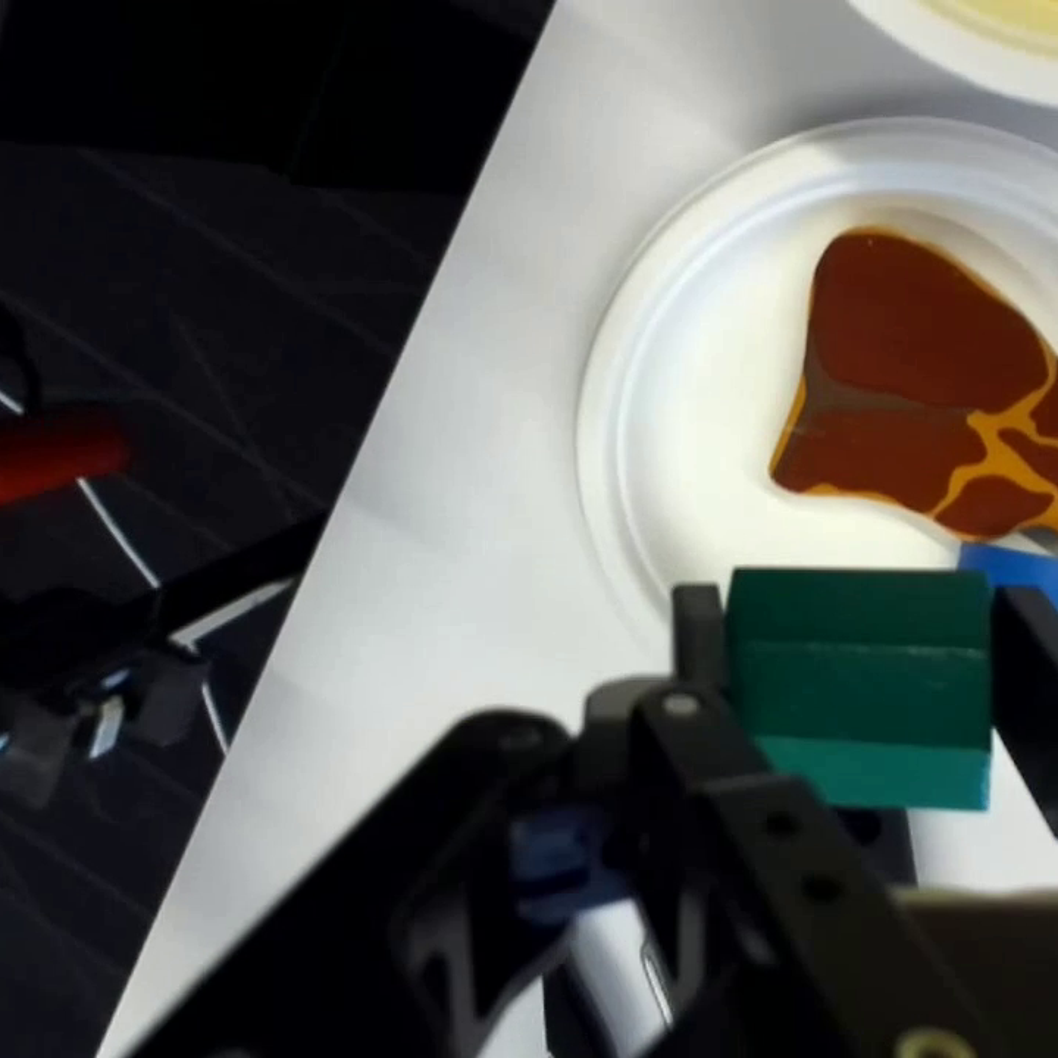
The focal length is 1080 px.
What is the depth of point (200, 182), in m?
1.059
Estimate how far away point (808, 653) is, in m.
0.168
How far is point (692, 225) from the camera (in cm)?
24.5
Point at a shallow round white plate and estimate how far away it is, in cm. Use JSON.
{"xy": [695, 428], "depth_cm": 26.9}
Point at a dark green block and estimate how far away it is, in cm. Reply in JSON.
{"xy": [861, 698], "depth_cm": 16.6}
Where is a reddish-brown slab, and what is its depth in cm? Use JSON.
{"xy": [929, 381], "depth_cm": 24.5}
